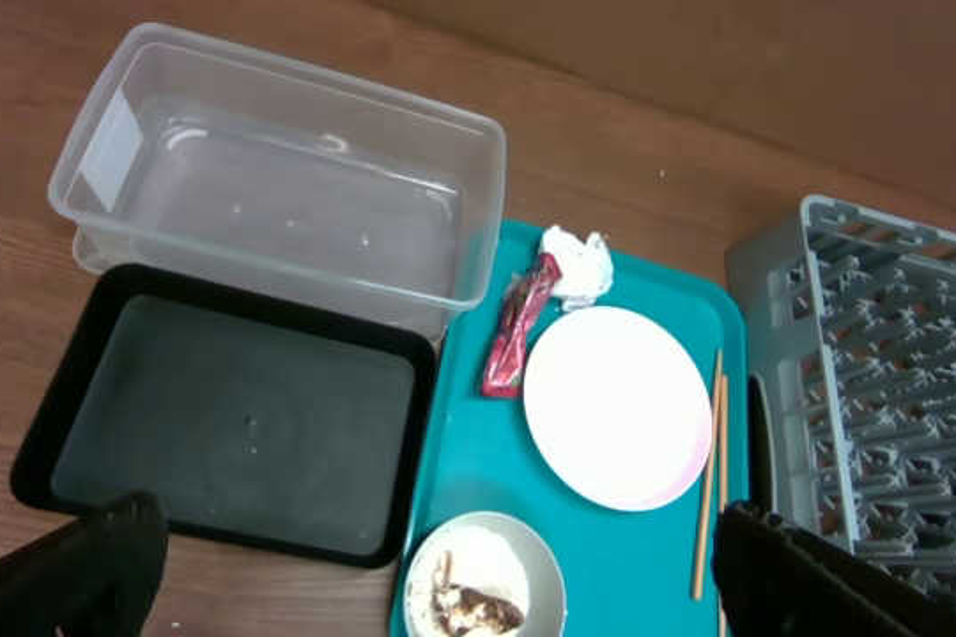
[INFO] lateral correction for the black tray located at (x=238, y=399): left
[INFO] the red wrapper located at (x=524, y=299) horizontal offset from tool tip (centimeters): 7.3 to the right
